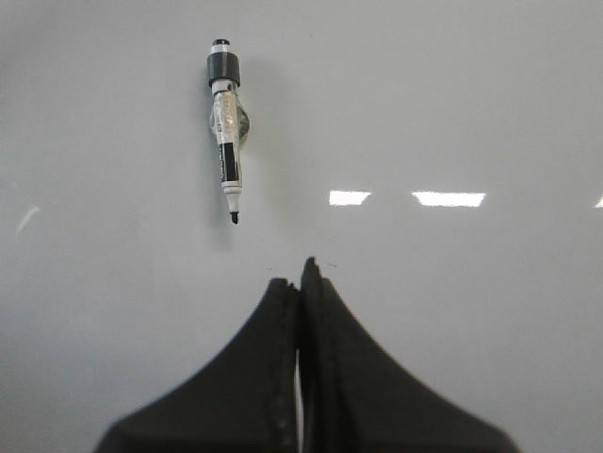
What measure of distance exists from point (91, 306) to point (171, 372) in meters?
0.079

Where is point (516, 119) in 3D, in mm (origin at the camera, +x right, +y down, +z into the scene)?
(172, -69, 373)

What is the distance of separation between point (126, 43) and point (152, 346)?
0.241 metres

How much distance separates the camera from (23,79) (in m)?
0.372

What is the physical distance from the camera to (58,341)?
0.356 meters

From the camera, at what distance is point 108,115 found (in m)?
0.369

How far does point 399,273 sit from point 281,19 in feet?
0.742

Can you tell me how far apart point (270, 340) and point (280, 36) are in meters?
0.335

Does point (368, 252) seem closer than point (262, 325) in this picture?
No

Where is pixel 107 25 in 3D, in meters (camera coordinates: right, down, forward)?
(-0.158, -0.147, 0.379)

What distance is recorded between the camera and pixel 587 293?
355 millimetres

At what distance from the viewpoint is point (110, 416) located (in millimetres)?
354

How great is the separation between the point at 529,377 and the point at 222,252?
251 mm

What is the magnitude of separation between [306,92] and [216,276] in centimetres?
16.4

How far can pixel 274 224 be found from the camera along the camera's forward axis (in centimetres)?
36.4

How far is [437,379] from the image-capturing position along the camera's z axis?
0.352m

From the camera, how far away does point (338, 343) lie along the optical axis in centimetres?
8.7

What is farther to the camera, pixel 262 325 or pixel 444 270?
pixel 444 270

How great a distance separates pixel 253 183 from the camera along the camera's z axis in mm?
367

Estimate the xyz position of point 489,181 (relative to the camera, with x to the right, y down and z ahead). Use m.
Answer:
(0.148, -0.019, 0.367)
